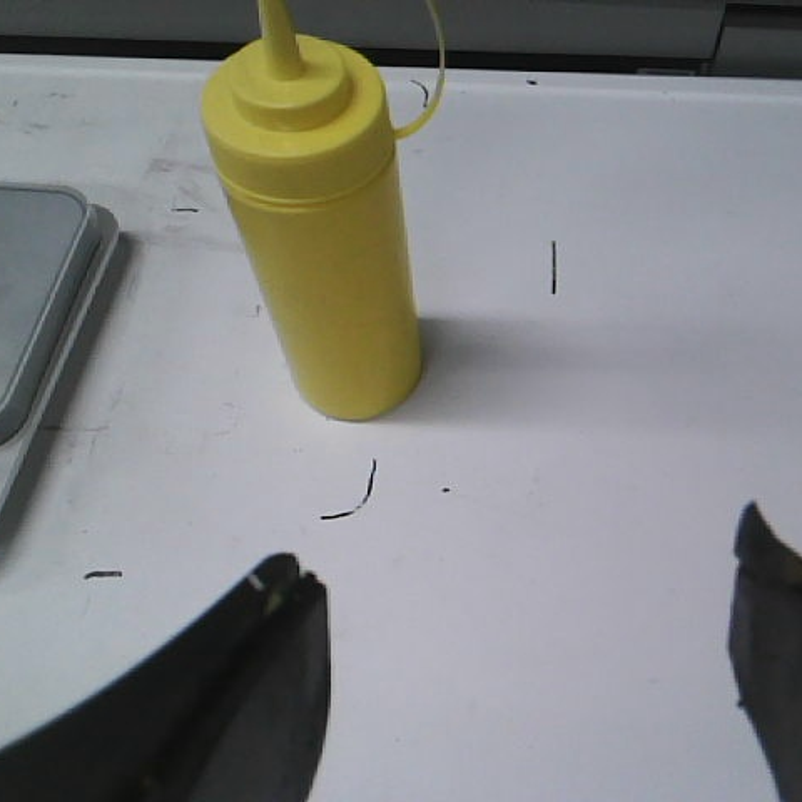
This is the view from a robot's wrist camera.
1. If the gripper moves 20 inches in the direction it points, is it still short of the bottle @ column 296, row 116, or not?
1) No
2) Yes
1)
